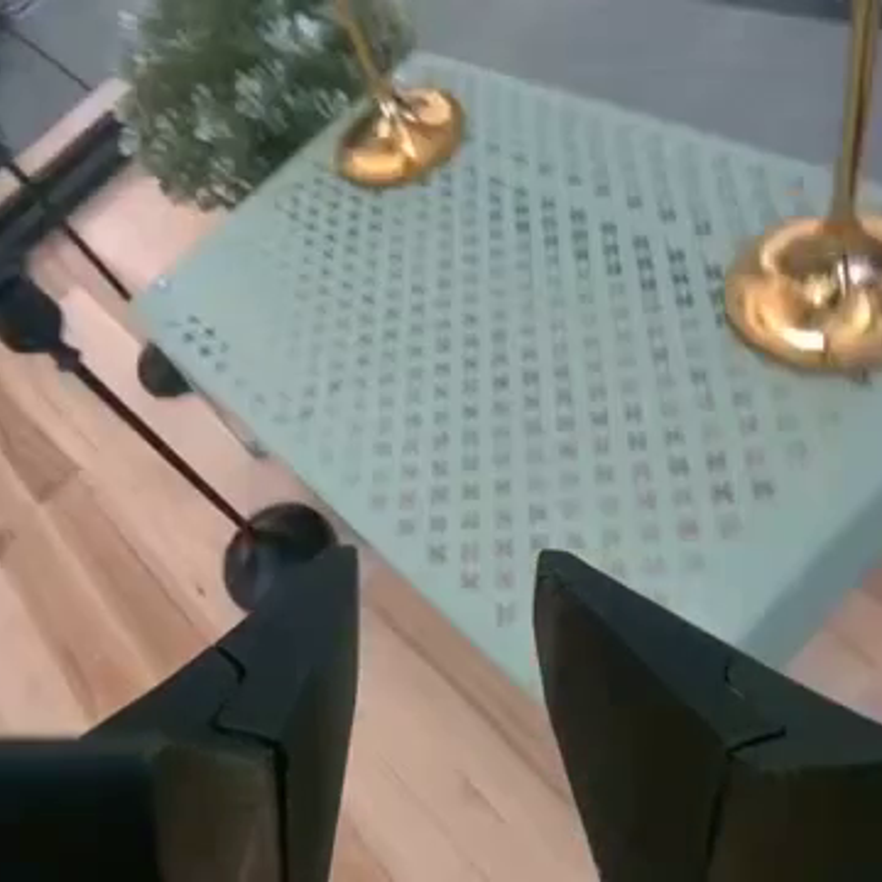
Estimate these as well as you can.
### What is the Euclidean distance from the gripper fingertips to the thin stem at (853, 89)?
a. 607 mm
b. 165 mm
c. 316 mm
b

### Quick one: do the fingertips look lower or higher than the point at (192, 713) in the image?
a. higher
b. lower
a

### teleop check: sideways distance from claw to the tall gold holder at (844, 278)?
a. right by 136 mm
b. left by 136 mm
a

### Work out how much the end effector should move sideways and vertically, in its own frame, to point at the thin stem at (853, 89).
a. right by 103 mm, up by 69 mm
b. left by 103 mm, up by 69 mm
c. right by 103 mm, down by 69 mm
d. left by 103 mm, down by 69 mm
a

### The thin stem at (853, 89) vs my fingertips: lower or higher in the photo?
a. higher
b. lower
a

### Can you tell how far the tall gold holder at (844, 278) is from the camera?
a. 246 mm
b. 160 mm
a

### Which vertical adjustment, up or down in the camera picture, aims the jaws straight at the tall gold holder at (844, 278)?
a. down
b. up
b

